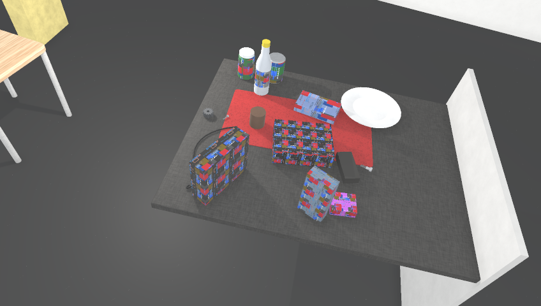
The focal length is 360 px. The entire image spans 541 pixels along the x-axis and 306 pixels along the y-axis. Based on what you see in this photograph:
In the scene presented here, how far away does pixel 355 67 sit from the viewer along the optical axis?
8.981 feet

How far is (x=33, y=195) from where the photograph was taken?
69.09 inches

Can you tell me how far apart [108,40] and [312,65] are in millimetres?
1490

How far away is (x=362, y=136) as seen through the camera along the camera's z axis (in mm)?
1395

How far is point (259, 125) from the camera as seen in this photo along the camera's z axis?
53.13 inches

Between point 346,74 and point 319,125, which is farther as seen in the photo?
point 346,74

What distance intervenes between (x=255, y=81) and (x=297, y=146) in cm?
37.5

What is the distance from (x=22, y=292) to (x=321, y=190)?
1305 millimetres

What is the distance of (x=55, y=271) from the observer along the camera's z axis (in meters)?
1.532

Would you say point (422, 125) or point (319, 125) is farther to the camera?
point (422, 125)

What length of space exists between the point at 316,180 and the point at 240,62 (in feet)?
2.277

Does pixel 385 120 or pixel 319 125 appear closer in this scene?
pixel 319 125

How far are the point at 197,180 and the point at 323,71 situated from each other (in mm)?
1842

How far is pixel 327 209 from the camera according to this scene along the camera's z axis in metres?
1.101

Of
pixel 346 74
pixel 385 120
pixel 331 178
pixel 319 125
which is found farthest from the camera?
pixel 346 74

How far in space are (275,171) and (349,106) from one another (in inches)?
18.26

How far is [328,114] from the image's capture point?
140.1 cm

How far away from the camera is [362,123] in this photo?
4.645 feet

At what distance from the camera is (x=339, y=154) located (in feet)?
4.199

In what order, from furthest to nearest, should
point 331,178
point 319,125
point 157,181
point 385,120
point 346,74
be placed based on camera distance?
point 346,74
point 157,181
point 385,120
point 319,125
point 331,178

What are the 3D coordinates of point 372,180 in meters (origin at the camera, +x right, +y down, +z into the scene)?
(0.354, 0.094, 1.259)

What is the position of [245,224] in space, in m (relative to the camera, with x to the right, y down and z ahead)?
(-0.074, 0.215, 1.094)

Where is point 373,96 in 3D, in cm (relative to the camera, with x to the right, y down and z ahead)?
(43.8, -24.0, 155.0)
